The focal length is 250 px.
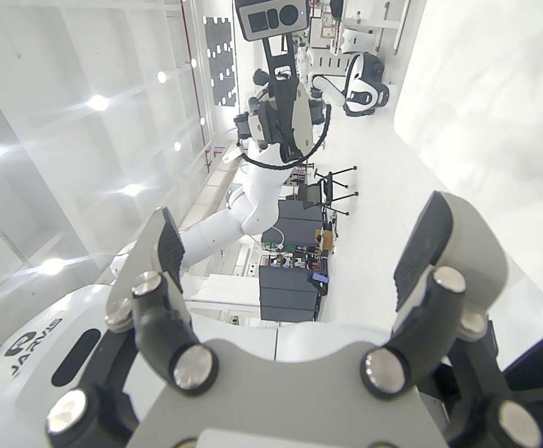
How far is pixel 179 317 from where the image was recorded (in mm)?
80

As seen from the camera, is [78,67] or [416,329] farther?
[78,67]

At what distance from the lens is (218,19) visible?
5.854 m

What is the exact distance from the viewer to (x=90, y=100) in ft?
14.408

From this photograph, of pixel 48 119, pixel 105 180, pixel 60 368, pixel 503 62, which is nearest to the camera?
pixel 503 62

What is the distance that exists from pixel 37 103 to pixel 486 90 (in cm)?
537.2

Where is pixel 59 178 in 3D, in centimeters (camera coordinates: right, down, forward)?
(-335.9, -77.4, 422.9)

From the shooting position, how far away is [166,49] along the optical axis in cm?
554.1

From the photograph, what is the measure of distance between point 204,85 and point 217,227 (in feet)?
24.043

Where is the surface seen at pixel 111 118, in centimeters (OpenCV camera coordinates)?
(-298.1, -202.2, 472.8)

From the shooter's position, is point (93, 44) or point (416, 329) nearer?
point (416, 329)

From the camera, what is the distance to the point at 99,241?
5.038 m

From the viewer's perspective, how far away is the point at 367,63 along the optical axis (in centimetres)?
236.6

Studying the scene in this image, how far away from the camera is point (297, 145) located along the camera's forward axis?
0.646 ft

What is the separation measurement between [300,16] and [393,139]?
7.862 ft

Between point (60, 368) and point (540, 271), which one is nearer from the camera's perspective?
point (540, 271)

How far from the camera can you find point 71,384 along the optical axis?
0.368m

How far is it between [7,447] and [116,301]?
0.400 metres

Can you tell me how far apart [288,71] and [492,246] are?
0.295m

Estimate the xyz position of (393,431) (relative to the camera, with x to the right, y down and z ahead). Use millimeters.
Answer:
(26, 42, 56)

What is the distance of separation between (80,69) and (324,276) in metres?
5.624

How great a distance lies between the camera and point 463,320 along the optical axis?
0.072 m

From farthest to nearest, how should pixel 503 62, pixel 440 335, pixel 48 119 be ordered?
pixel 48 119 → pixel 503 62 → pixel 440 335
